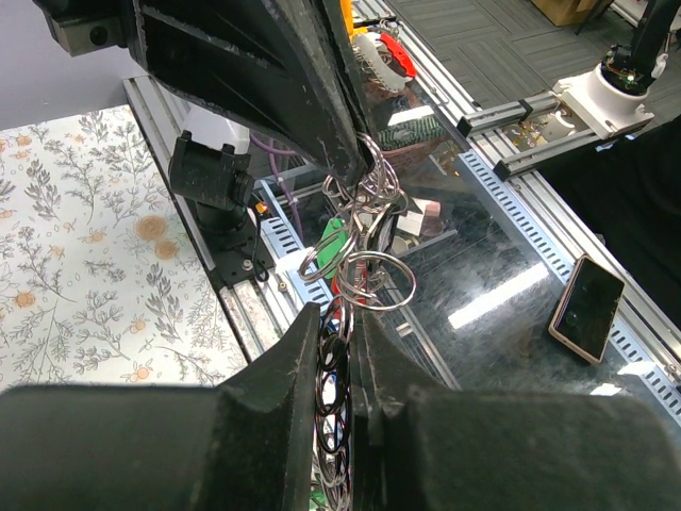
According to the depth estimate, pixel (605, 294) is 62.7 centimetres from the camera.
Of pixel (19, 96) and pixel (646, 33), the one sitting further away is pixel (646, 33).
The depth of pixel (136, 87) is 66.9 centimetres.
